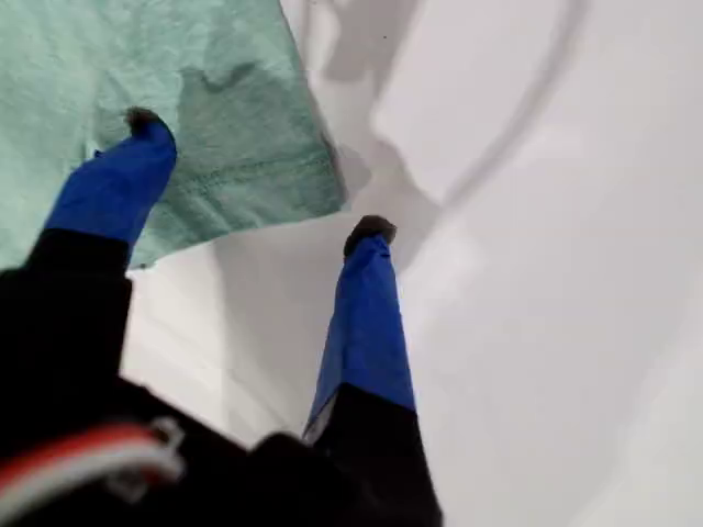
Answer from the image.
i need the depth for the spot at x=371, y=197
18.2 centimetres.

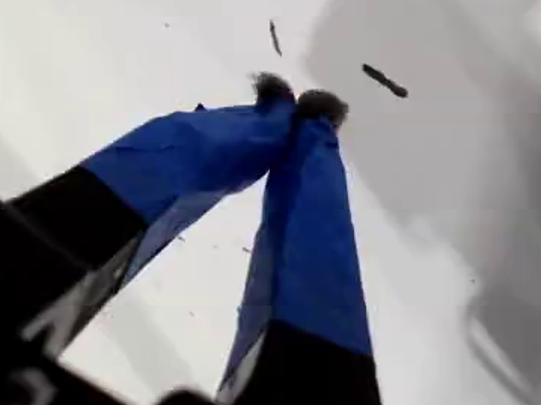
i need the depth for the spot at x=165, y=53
25.0 centimetres.

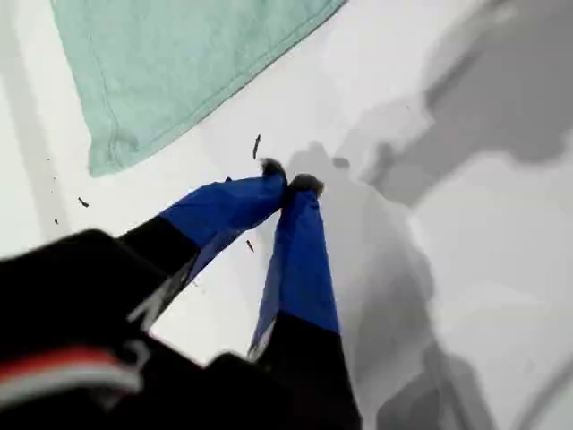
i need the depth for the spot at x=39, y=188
30.5 centimetres.

